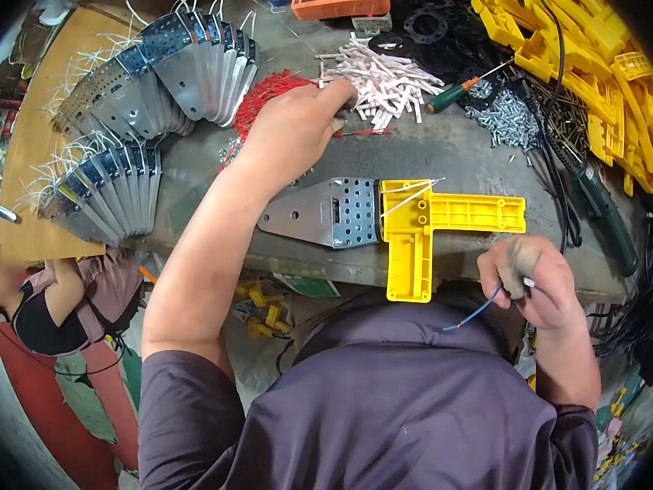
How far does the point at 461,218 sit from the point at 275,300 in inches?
38.27

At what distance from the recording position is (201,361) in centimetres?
21.2

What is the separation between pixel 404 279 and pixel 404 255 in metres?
0.024

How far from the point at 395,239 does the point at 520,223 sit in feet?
0.442

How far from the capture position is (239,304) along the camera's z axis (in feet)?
3.759

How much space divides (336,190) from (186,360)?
0.226 meters

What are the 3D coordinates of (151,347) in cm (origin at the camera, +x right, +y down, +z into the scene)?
(-18.2, 10.5, 19.7)

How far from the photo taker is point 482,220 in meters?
0.208

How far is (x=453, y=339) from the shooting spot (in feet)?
0.833

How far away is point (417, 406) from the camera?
0.154 meters

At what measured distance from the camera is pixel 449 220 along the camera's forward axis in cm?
21.8

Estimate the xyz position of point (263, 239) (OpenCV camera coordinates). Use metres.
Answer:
(-0.072, -0.006, 0.284)

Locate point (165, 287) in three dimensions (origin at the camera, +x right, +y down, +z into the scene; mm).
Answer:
(-162, 41, 212)

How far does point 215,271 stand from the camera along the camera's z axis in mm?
220

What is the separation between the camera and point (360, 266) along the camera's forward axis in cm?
26.4

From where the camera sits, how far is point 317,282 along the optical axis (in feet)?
1.048

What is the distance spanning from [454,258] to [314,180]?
0.174m
